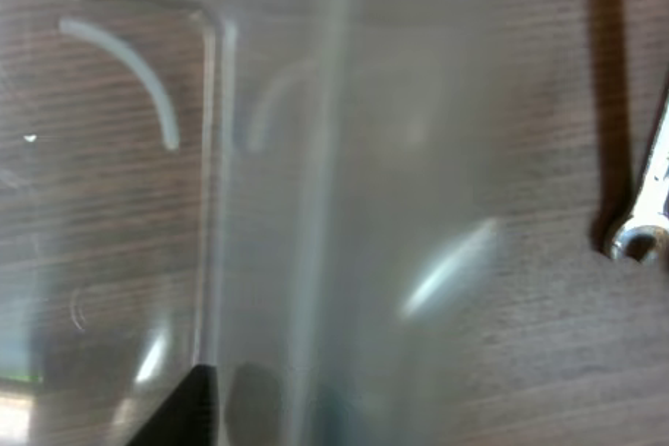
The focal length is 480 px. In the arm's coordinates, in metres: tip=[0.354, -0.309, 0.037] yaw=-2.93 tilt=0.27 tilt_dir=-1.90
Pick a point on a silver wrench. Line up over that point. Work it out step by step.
Silver wrench: pixel (644, 227)
Where the gripper would land: (249, 296)
Offset right in the picture ≈ 0.125 m
Offset up in the picture ≈ 0.018 m
Picture right, in the arm's axes = (cos(yaw), sin(yaw)) = (cos(-2.93), sin(-2.93)) = (-0.978, -0.210)
Picture up, in the arm's axes = (-sin(yaw), cos(yaw)) = (0.210, -0.978)
Move = offset right * picture right + offset up * picture up = 0.125 * (-0.978, -0.210) + 0.018 * (0.210, -0.978) = (-0.118, -0.044) m
Target = tip + move = (0.354, -0.309) + (-0.118, -0.044) = (0.236, -0.353) m
Distance to move = sqrt((-0.118)^2 + (-0.044)^2) = 0.126 m
Already lined up (within 0.02 m)? 0.126 >= 0.02, so no
